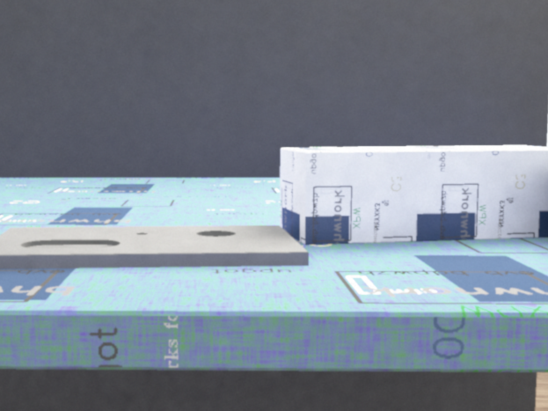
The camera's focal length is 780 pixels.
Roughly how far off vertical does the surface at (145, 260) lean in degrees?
around 0 degrees
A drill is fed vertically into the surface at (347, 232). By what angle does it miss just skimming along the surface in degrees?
around 0 degrees
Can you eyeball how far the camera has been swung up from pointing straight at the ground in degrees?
around 84 degrees
